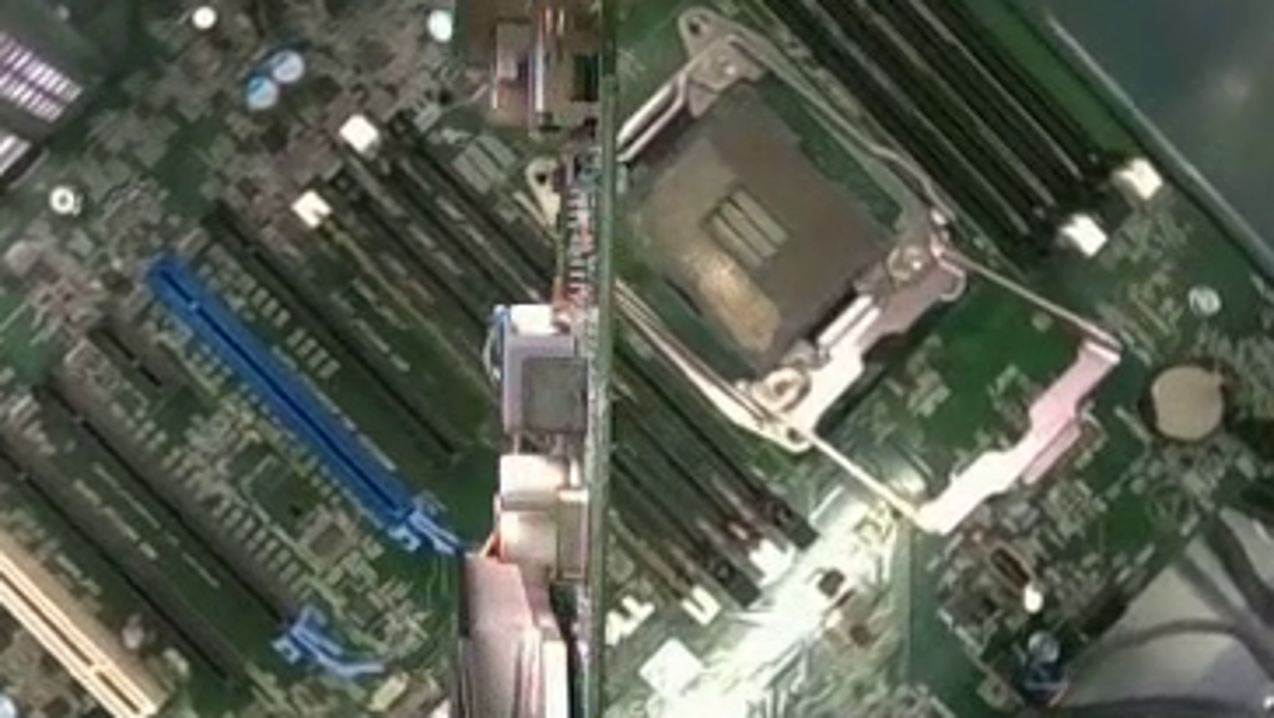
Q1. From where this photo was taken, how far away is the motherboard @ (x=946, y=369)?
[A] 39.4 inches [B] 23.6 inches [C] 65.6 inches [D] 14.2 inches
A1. [D] 14.2 inches

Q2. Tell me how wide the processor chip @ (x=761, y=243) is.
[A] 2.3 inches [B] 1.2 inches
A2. [A] 2.3 inches

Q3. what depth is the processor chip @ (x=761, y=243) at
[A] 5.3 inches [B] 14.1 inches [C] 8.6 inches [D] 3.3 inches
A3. [B] 14.1 inches

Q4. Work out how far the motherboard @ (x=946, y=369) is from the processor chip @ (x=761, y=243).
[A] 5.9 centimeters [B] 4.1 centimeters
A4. [A] 5.9 centimeters

